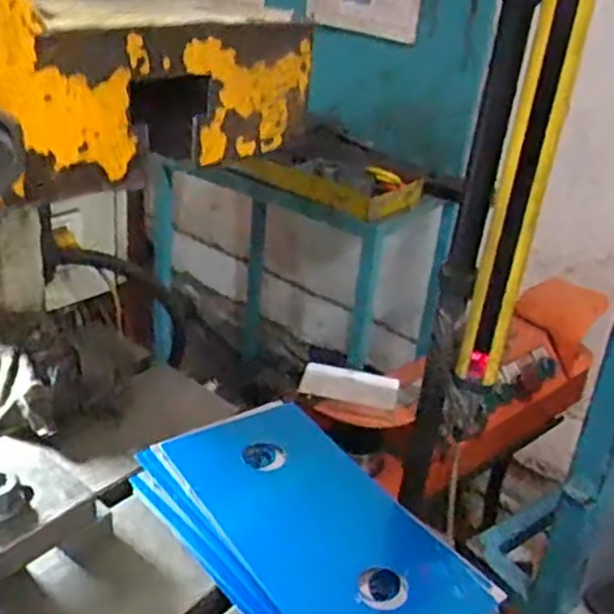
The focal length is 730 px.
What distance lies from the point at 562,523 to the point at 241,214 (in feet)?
5.509

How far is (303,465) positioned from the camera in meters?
0.675

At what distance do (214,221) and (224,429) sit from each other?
177.2cm

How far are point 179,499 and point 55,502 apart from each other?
102 mm

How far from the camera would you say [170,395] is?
2.772ft

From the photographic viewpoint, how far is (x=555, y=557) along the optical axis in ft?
2.862

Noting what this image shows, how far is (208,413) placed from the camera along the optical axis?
817 mm

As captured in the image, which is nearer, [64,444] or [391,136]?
[64,444]

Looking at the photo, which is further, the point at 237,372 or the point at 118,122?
the point at 237,372

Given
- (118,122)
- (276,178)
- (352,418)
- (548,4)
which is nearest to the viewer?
(118,122)

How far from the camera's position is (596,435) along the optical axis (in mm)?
720

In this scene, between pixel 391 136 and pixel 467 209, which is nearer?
pixel 467 209

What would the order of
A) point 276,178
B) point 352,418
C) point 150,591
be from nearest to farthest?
point 150,591 < point 352,418 < point 276,178

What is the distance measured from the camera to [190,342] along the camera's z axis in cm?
267.9

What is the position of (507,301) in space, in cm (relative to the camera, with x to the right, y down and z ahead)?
(16.2, -0.5, 58.4)

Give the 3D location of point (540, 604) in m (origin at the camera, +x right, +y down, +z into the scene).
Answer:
(0.282, 0.359, 0.881)

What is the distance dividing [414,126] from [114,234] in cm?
80.6

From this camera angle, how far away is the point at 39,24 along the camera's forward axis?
0.242 meters

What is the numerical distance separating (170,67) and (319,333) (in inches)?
80.51

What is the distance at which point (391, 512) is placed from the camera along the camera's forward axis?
2.068 feet

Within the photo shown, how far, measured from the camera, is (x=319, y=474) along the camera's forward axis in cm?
66.4

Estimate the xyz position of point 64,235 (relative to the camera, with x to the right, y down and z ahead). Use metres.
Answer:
(-0.333, -0.098, 1.026)

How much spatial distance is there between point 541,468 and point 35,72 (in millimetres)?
2033
